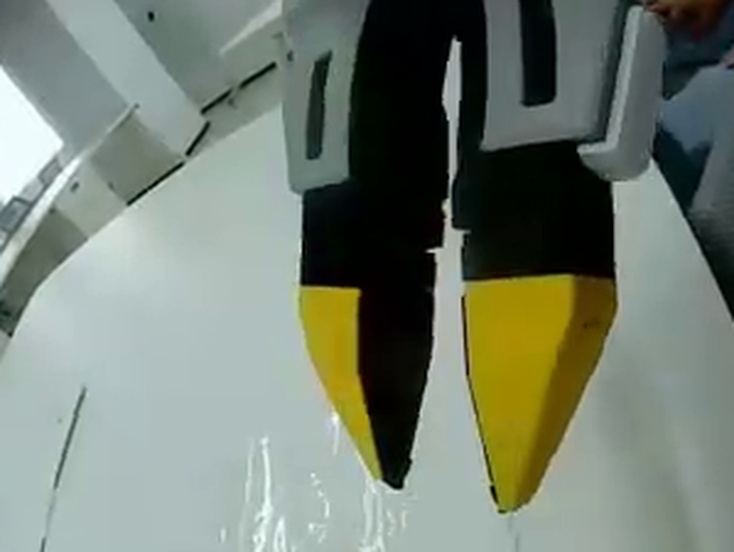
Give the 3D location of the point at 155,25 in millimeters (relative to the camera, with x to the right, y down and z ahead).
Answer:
(-1889, -2152, 3807)

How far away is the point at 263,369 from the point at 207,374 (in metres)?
0.066

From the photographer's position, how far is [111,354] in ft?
1.737

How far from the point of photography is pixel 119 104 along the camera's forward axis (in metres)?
3.300

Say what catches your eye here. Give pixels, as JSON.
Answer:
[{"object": "clear plastic zip bag", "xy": [303, 536]}]

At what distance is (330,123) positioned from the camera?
11.9cm

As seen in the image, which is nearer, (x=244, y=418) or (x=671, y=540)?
(x=671, y=540)

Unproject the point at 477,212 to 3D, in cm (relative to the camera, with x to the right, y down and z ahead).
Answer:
(2.1, -1.3, 9.9)

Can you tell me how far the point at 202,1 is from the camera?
3.725 metres

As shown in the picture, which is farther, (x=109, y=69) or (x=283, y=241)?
(x=109, y=69)

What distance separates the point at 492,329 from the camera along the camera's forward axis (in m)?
0.098

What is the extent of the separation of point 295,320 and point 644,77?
0.306m

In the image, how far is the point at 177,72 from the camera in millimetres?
4105

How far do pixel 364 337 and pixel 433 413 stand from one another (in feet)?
0.466

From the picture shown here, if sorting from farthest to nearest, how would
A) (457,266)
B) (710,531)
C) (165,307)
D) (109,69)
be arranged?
1. (109,69)
2. (165,307)
3. (457,266)
4. (710,531)

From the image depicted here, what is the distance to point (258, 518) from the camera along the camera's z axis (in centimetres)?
26.5

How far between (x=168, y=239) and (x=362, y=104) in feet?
1.933

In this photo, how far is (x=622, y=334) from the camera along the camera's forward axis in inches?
8.59
